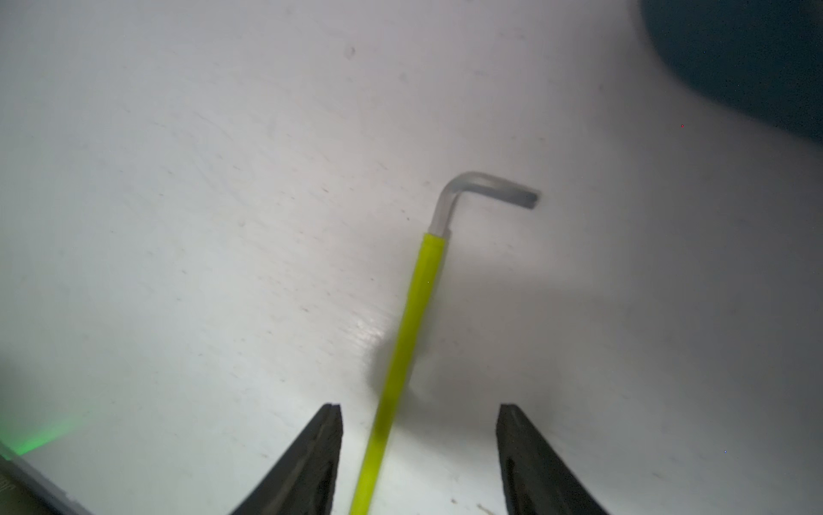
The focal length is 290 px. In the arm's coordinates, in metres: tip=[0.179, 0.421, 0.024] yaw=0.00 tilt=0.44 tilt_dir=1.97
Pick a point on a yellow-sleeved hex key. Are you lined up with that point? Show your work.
Yellow-sleeved hex key: pixel (487, 185)
Going straight down, the gripper lands at: (421, 392)
Offset right in the picture ≈ 0.023 m
Offset up in the picture ≈ 0.074 m
Picture right, in the arm's axes = (cos(yaw), sin(yaw)) = (cos(0.00), sin(0.00)) = (1.000, 0.000)
Picture up, in the arm's axes = (-sin(yaw), cos(yaw)) = (0.000, 1.000)
Move = offset right * picture right + offset up * picture up = 0.023 * (1.000, 0.000) + 0.074 * (0.000, 1.000) = (0.023, 0.074) m
New position = tip + move = (0.179, 0.421) + (0.023, 0.074) = (0.202, 0.495) m
Length of the move = sqrt(0.023^2 + 0.074^2) = 0.077 m
Lined up (within 0.02 m)? 0.077 >= 0.02, so no
